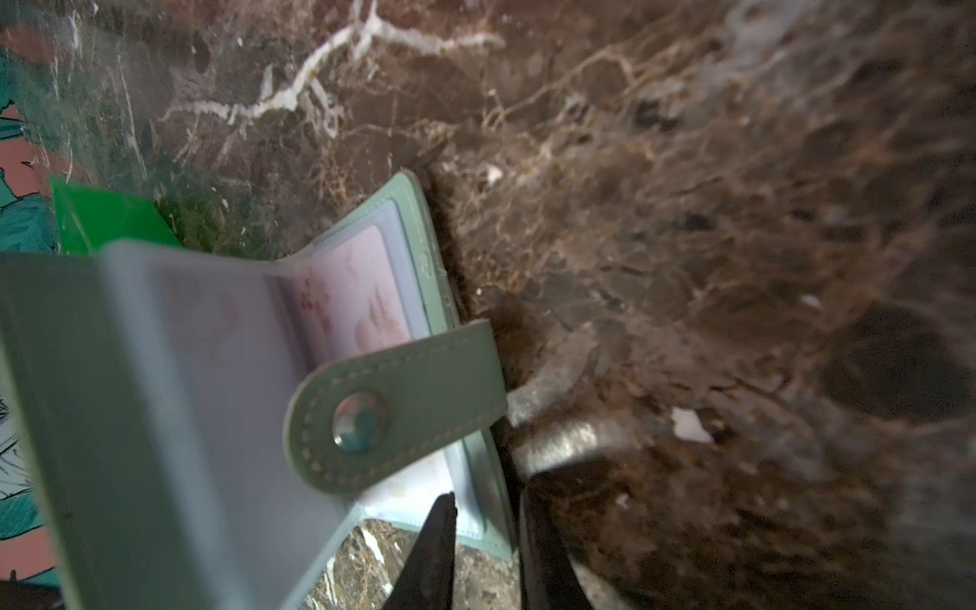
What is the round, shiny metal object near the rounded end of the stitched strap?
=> A snap fastener
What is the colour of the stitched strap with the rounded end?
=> The strap is a muted greyish green.
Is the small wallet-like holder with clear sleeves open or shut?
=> The holder is open.
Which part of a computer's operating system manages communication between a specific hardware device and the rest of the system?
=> A device driver
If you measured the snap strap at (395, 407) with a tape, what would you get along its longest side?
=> It comes to about 0.049 m.
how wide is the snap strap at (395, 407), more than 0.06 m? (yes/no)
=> no
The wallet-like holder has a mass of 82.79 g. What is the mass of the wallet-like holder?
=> The mass of the wallet-like holder is 82.79 g.
